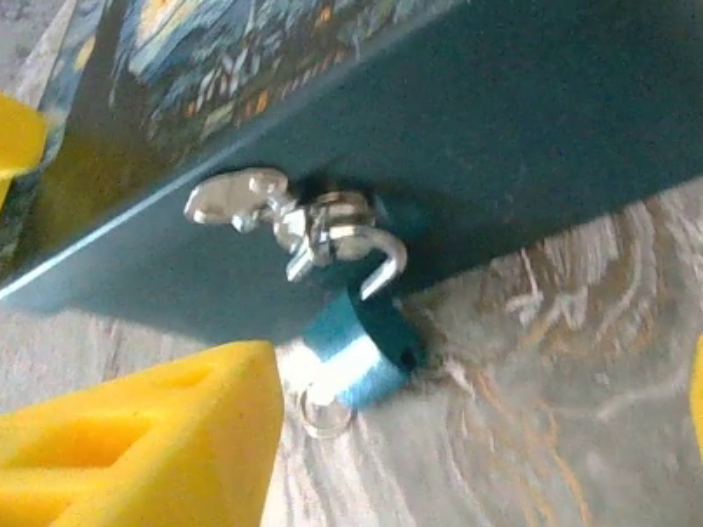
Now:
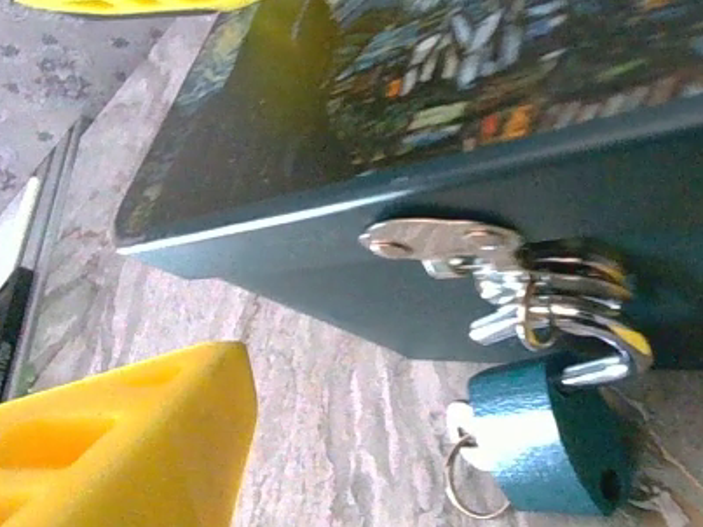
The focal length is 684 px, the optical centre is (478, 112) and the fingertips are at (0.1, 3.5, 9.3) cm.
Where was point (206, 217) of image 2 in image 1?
[74, 235]
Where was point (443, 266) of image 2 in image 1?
[247, 219]
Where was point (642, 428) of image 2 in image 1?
[431, 325]
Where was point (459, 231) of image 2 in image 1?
[248, 182]
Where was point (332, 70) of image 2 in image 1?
[146, 113]
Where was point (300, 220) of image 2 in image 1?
[142, 210]
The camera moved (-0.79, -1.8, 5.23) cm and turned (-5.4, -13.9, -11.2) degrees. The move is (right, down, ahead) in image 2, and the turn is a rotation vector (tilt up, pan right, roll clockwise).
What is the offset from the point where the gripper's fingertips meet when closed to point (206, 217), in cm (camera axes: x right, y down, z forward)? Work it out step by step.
Same point in image 1: (74, 235)
Lens distortion: small
With the camera's turn undone = (74, 235) rotated by (5.4, 13.9, 11.2) degrees = (266, 104)
Parallax in y = 104 - 217 = -113 px
Pixels from centre = 104 - 112 = -8 px
Depth = (focal length × move down - pixels from centre × move ahead) / parallax = (684 × (-1.8) - (-8) × 5.23) / (-113) = (-1231.2 - (-41.84)) / (-113) = -1189.36 / (-113) = 10.5 cm
Right of the camera = (x - centre x) × depth / focal length = (206 - 478) × 10.5 / 684 = -4.2 cm
Down from the camera = (y - centre y) × depth / focal length = (217 - 112) × 10.5 / 684 = 1.6 cm
From the fingertips = (right, down, depth) - fingertips = (-4.2, 1.6, 10.5) - (0.1, 3.5, 9.3) = (-4.3, -1.9, 1.2) cm
If I closed now, would that point be between the fingertips? no
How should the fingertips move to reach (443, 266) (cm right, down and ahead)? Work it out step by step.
Same point in image 1: (247, 219)
Lens distortion: small
With the camera's turn undone = (247, 219) rotated by (5.4, 13.9, 11.2) degrees = (412, 122)
Parallax in y = 122 - 266 = -144 px
Pixels from centre = 122 - 112 = 10 px
Depth = (focal length × move down - pixels from centre × move ahead) / parallax = (684 × (-1.8) - 10 × 5.23) / (-144) = (-1231.2 - 52.3) / (-144) = -1283.5 / (-144) = 8.9 cm
Right of the camera = (x - centre x) × depth / focal length = (443 - 478) × 8.9 / 684 = -0.5 cm
Down from the camera = (y - centre y) × depth / focal length = (266 - 112) × 8.9 / 684 = 2.0 cm
From the fingertips = (right, down, depth) - fingertips = (-0.5, 2.0, 8.9) - (0.1, 3.5, 9.3) = (-0.6, -1.5, -0.4) cm
If I closed now, would that point be between the fingertips? maybe
